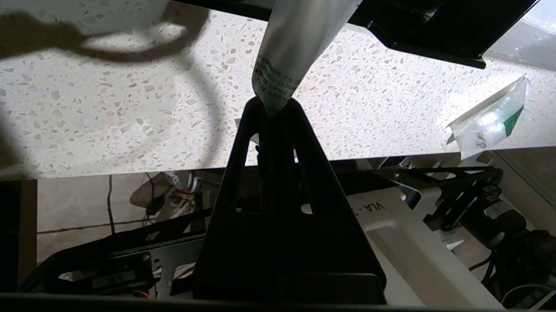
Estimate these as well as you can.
the white packet at (483, 126) width, estimated: 0.04 metres
the white packet at (483, 126) depth: 0.35 metres
